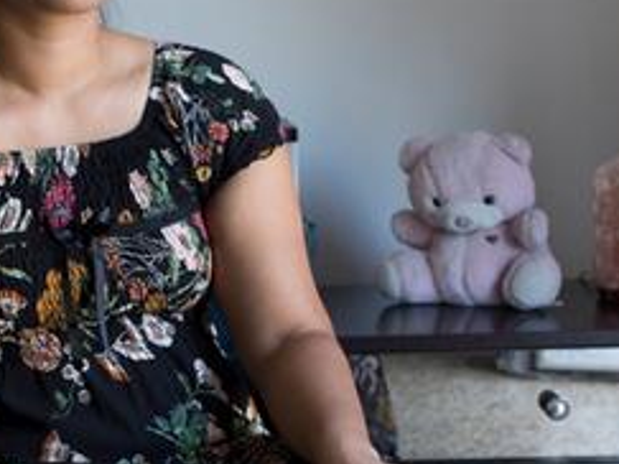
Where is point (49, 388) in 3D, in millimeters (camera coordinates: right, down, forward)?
(-223, 135, 1639)

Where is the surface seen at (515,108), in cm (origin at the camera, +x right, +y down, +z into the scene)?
(30, -18, 282)

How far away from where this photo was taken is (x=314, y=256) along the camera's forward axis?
2801mm

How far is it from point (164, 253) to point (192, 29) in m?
1.13

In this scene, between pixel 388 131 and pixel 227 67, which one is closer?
pixel 227 67

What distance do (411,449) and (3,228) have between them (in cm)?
82

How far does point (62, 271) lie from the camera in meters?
1.66

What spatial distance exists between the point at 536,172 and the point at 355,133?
0.88 ft

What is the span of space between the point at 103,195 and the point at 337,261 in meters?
1.17

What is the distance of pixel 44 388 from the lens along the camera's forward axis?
1638 millimetres

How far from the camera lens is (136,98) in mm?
1730

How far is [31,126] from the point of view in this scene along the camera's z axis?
1694 millimetres

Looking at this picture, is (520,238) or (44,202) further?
(520,238)

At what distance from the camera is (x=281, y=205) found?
175 centimetres

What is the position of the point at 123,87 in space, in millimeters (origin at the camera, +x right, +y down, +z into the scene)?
(-168, -130, 1734)

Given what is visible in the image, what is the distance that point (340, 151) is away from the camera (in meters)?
2.80

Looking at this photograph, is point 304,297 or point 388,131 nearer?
point 304,297

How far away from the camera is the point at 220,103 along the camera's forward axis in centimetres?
174

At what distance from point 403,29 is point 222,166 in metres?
1.12

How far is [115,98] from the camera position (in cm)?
172

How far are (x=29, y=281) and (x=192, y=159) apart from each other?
0.19 m
